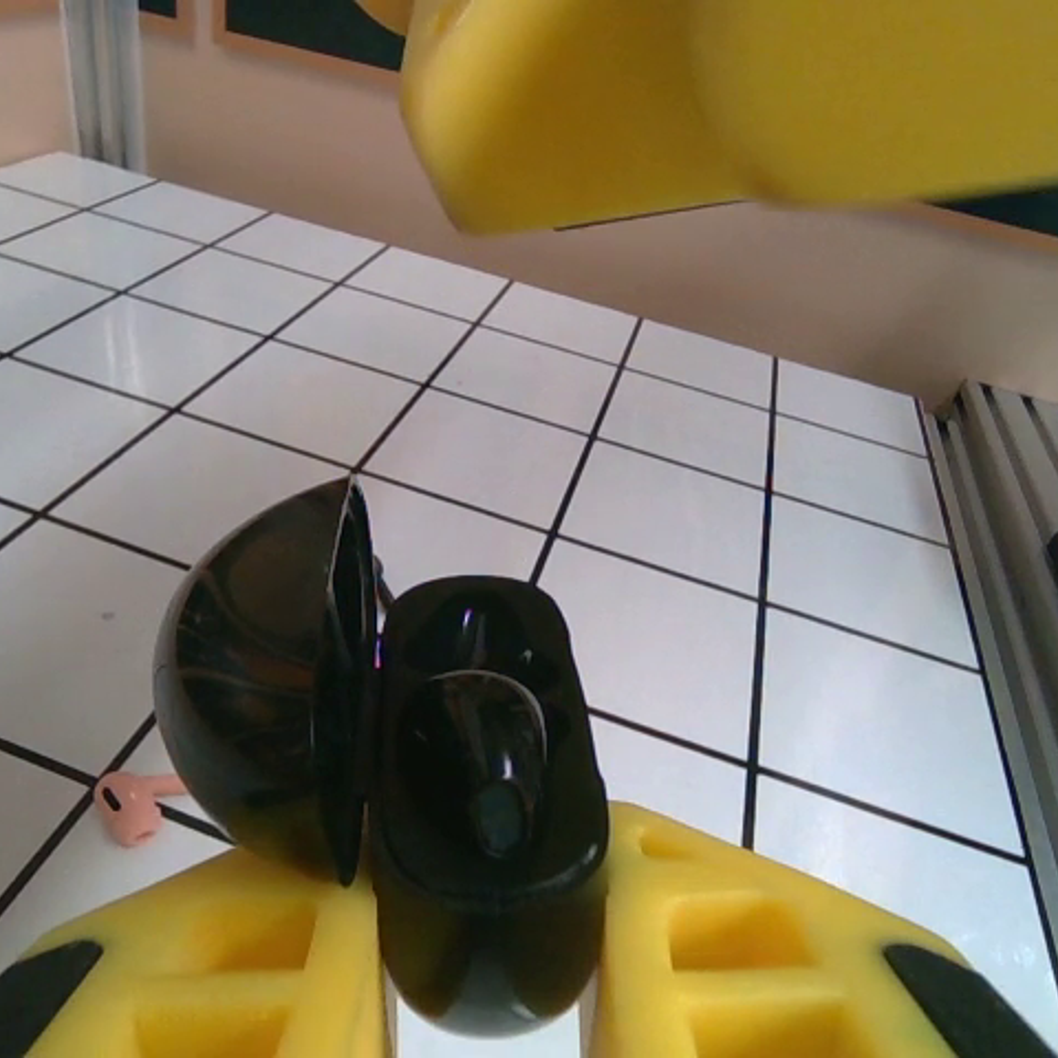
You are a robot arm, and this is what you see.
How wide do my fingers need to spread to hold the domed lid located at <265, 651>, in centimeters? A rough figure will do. About 2 centimeters.
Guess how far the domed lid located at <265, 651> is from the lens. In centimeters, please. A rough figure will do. The camera is 7 centimeters from the domed lid located at <265, 651>.
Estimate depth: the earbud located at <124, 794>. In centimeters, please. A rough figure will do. 25 centimeters, roughly.
